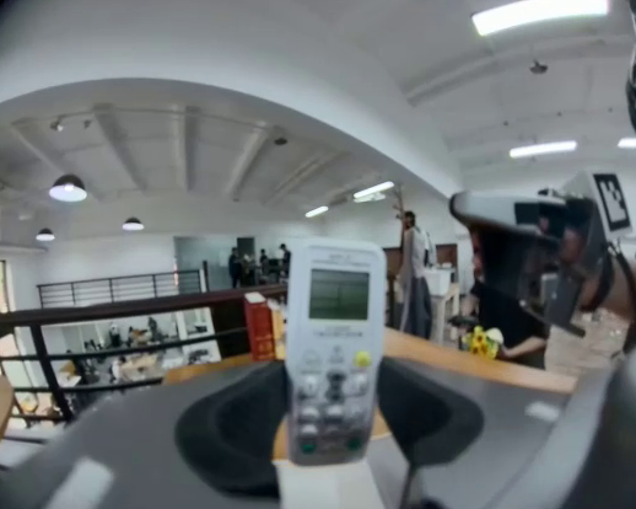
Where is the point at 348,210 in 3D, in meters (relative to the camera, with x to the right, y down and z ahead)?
(1.107, -1.635, 6.770)

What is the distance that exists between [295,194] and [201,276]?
3860 millimetres

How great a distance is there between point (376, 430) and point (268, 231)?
729.3 centimetres

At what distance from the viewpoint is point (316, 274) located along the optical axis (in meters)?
0.09

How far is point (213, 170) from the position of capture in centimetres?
458.9

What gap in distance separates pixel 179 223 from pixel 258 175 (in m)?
3.11

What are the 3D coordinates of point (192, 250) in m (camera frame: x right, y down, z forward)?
(-4.584, -0.215, 6.104)

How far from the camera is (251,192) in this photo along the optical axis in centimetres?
601.6

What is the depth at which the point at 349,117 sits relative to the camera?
1412 millimetres

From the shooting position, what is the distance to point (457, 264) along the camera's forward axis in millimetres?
4049

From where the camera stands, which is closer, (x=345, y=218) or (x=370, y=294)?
(x=370, y=294)

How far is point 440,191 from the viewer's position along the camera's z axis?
8.317 ft

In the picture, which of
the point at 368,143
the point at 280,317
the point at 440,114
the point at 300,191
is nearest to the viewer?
the point at 280,317

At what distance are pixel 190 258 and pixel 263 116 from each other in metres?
6.59

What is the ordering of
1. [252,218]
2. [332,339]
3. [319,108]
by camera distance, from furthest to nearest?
1. [252,218]
2. [319,108]
3. [332,339]

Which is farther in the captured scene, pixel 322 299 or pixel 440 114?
pixel 440 114

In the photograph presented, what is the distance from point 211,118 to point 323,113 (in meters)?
2.86

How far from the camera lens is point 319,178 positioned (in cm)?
496.3

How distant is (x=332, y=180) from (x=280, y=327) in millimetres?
5050

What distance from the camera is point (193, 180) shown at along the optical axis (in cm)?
491.9

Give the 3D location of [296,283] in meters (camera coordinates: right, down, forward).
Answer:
(-0.011, 0.015, 0.093)

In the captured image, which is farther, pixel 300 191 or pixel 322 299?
pixel 300 191

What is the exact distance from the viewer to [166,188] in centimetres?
487.2
